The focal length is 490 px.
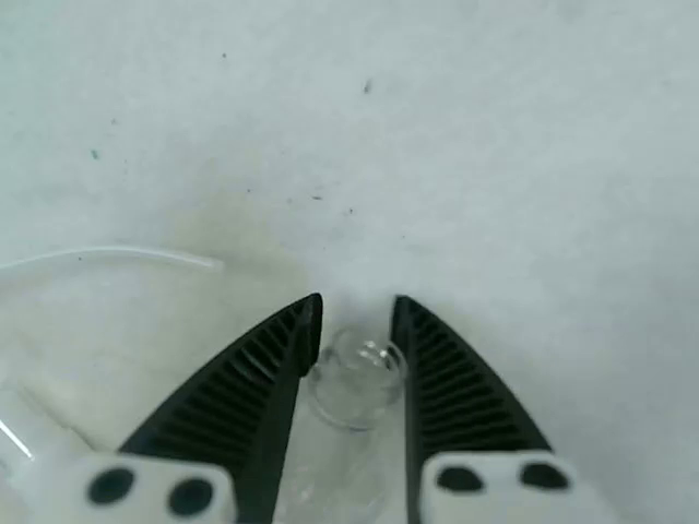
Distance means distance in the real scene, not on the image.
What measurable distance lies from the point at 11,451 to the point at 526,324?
0.597 ft

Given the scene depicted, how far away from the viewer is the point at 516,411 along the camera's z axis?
9.4 centimetres

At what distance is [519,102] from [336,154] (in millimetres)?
47

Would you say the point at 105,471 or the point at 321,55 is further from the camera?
the point at 321,55

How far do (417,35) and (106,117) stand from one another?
3.32 inches

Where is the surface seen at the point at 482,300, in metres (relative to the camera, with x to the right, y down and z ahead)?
(0.033, 0.011, 0.138)

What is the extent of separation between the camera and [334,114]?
126 mm

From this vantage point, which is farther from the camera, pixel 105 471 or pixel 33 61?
pixel 33 61

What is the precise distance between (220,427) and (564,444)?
108 mm

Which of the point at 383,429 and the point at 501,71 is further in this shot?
the point at 383,429

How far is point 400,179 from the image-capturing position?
12.9cm

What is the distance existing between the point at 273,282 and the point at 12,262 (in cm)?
8.2

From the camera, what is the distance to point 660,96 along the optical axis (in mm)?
116

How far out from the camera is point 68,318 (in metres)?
0.155

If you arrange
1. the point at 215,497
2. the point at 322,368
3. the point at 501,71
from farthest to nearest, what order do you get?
the point at 322,368 → the point at 501,71 → the point at 215,497

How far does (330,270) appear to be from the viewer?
14.0cm

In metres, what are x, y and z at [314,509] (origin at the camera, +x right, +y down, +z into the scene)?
(-0.017, 0.084, 0.167)

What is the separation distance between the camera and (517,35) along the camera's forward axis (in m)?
0.115

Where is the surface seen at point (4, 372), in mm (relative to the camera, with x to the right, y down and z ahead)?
(-119, 37, 163)

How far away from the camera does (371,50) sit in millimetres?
120

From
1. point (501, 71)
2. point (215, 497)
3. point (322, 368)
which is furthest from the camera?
point (322, 368)

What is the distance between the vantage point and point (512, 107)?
0.121 metres

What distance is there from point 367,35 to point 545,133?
50mm
